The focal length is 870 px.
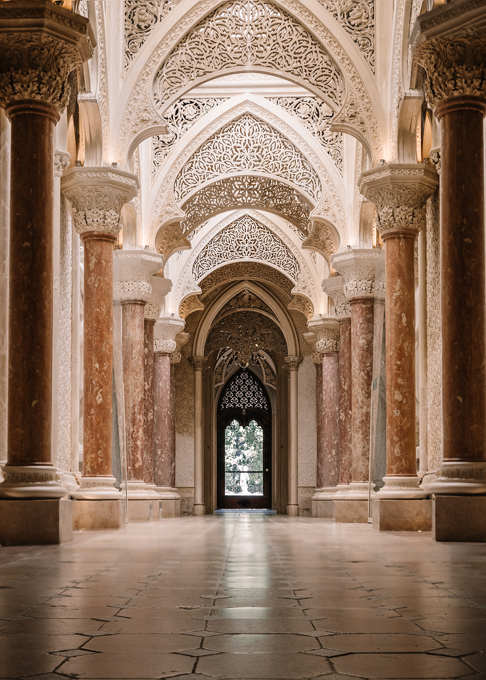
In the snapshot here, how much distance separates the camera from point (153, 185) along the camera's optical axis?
1461 cm

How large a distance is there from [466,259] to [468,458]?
165 cm

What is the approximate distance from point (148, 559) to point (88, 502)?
4527mm

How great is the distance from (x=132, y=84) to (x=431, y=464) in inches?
238

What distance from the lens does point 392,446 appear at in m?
10.0

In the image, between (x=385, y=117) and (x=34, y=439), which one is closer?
(x=34, y=439)

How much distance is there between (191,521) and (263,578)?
12.0m

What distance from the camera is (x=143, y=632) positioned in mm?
2750

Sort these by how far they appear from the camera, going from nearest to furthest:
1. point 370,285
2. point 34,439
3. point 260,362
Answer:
point 34,439
point 370,285
point 260,362

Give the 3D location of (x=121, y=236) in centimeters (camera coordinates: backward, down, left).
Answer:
(-1461, -174, 206)

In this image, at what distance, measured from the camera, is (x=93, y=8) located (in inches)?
399

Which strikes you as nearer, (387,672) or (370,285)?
(387,672)

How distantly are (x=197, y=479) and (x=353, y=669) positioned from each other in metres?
21.4

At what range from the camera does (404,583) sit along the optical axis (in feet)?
13.5

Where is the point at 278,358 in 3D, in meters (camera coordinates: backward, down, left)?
(-25.89, 0.55, -1.06)

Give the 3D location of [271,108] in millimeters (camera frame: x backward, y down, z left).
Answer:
(-14742, -3953, -479)

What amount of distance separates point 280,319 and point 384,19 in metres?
13.8

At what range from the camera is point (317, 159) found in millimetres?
14703

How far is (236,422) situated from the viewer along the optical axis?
39312mm

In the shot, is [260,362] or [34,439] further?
[260,362]

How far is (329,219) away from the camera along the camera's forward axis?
1471 centimetres

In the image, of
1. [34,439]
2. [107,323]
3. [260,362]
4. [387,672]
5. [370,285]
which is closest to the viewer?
[387,672]

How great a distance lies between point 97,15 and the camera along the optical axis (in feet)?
33.7
